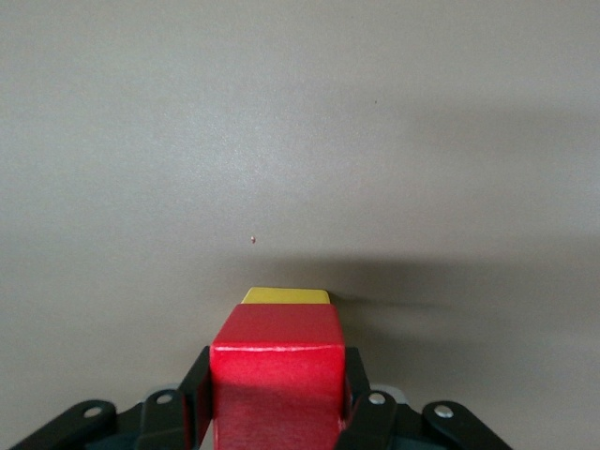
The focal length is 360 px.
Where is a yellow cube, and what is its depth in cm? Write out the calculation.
Pixel: (286, 295)
Edge pixels: (246, 295), (328, 295)
Size in the image = 328 - 246 = 82 px
Actual size ~ 4.9 cm
Depth = focal length * actual size / size in the image = 360 * 4.9 / 82 = 21.5 cm
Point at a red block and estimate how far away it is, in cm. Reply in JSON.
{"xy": [276, 376], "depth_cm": 14.1}
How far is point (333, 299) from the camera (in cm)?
23.2
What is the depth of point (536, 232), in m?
0.23
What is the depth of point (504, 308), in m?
0.23
